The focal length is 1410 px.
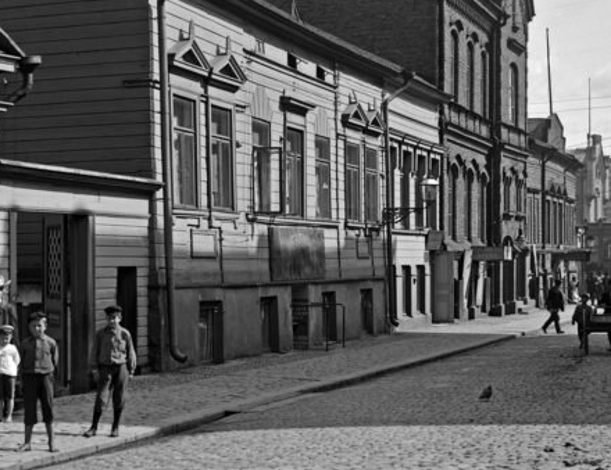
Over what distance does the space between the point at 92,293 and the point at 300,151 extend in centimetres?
1113

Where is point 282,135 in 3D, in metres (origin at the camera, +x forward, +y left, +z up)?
(30.55, 0.49, 2.16)

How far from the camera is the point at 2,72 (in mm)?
17983

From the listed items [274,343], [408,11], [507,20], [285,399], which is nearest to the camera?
[285,399]

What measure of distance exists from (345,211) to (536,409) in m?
17.0

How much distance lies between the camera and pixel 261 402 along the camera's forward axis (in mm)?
19569

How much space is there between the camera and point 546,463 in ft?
43.0

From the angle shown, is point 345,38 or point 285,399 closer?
point 285,399

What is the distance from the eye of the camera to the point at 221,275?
26623mm

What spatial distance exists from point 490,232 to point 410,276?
11832 mm

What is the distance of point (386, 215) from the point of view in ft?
121

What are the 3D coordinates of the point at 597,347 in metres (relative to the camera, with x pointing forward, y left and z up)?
(32.86, -6.61, -2.54)

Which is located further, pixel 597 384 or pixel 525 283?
pixel 525 283

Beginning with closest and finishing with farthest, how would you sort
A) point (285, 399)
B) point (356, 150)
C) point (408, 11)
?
point (285, 399)
point (356, 150)
point (408, 11)

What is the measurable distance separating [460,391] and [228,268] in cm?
711

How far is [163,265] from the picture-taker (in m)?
24.0

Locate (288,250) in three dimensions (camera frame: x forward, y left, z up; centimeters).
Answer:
(3014, 37, -32)

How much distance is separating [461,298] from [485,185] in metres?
6.74

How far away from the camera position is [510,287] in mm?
55210

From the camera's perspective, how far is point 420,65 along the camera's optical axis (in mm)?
44024

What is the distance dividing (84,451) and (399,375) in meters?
11.7

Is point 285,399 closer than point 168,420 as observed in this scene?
No

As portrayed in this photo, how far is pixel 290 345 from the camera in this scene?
100 ft
